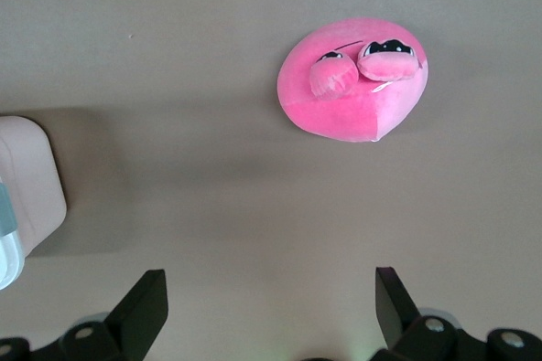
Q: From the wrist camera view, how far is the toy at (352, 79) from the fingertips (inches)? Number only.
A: 8.5
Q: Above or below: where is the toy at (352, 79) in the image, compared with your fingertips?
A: above
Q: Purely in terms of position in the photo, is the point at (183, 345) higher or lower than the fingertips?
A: lower
